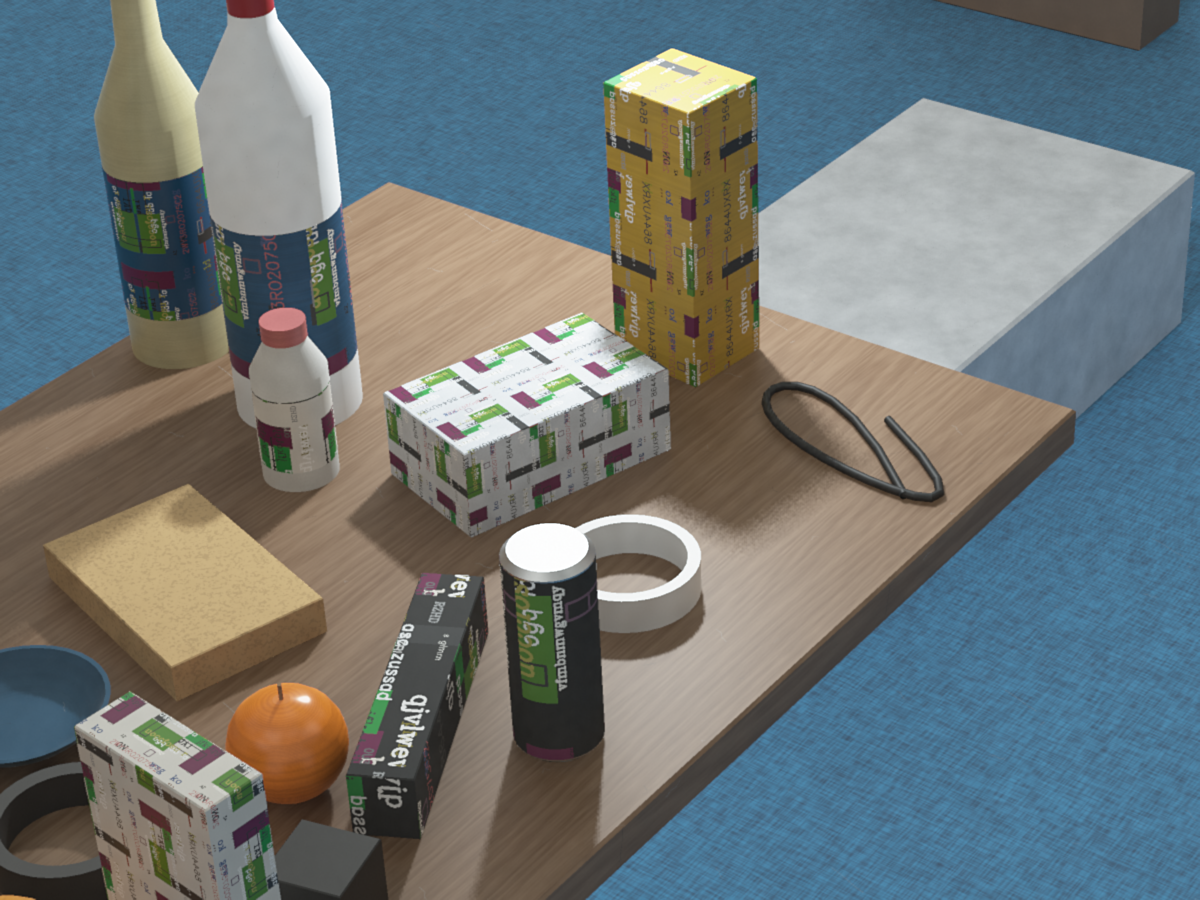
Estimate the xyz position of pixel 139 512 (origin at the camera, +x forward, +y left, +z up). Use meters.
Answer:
(1.645, 0.295, -0.040)

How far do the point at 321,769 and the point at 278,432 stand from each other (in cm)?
33.1

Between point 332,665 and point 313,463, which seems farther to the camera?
point 313,463

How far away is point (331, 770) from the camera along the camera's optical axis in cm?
142.0

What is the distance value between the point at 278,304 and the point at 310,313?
2.3 centimetres

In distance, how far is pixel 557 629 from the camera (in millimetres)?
1406

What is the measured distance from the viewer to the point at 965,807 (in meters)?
2.479

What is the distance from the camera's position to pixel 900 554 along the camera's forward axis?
1617mm

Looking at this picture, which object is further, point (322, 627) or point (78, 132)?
point (78, 132)

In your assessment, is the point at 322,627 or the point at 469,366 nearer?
the point at 322,627

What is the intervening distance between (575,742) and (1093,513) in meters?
1.541

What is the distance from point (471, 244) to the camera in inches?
78.04

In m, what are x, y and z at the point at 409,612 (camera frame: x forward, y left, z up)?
(1.515, 0.112, -0.096)

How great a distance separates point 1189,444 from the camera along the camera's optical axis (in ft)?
9.811

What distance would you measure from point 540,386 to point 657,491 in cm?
10.3

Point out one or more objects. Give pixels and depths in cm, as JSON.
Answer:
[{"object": "bottle", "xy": [275, 199], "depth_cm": 166.6}]

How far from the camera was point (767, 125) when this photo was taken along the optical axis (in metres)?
3.736

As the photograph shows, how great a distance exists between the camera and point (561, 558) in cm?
139.9
